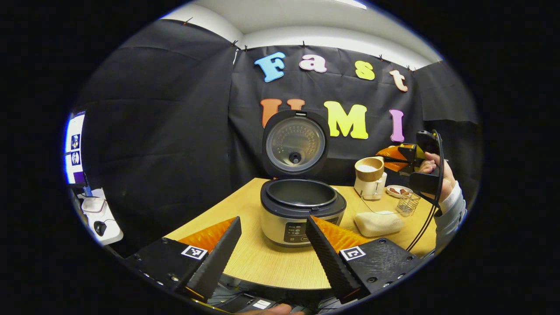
From where this photo was taken, how far away is the spot at pixel (194, 172)? Roughly is fine. 727mm.
Can you tell how far the spot at pixel (282, 83) is from the camera? Roughly is fine. 887mm.
What's the camera depth reading for the spot at pixel (294, 74)? Roughly is fine. 862mm.
Give me the depth of the spot at pixel (273, 221). Roughly is fine. 266mm.
Say which is nearer to the lens: the spot at pixel (325, 113) or the spot at pixel (337, 205). The spot at pixel (337, 205).
